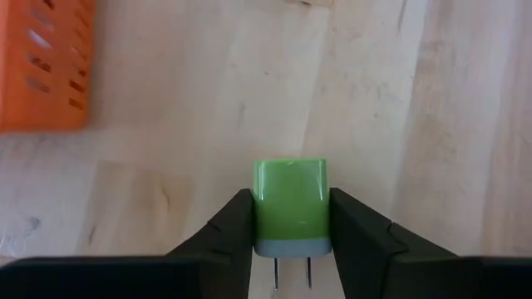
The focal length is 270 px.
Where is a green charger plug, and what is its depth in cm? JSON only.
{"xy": [291, 187], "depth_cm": 8.9}
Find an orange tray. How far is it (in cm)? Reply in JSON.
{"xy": [45, 25], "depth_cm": 9.1}
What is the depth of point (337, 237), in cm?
9.0
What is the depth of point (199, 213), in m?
0.12
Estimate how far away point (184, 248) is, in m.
0.06
